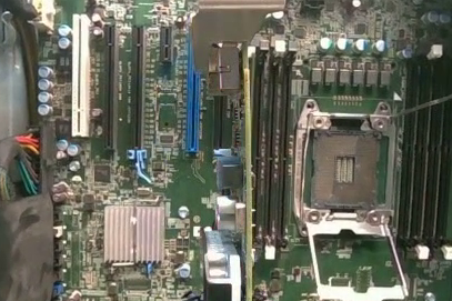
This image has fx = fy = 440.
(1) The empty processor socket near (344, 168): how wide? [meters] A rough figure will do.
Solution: About 0.05 m.
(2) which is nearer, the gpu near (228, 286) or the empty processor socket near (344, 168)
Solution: The gpu.
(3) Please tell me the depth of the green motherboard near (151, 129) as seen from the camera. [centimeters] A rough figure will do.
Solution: About 33 cm.
